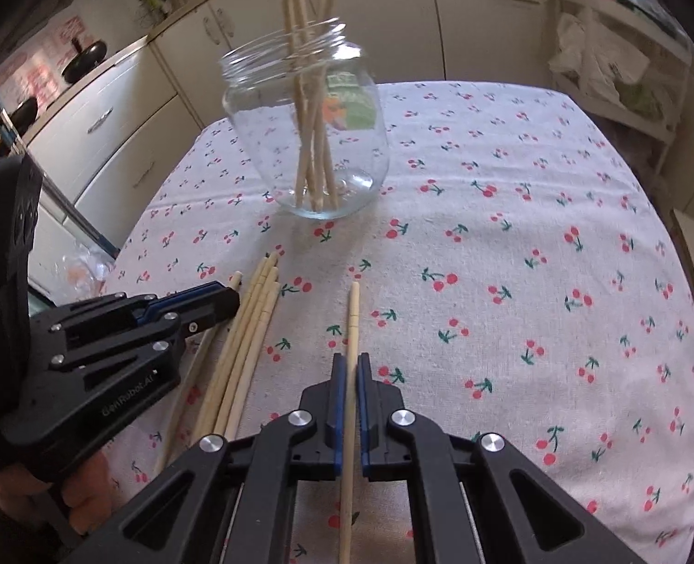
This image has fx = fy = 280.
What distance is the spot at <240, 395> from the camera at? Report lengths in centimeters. ~13.1 centimeters.
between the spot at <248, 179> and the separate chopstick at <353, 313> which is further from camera The spot at <248, 179>.
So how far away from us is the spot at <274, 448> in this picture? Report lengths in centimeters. ~6.3 centimeters.
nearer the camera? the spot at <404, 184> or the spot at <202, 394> The spot at <202, 394>.
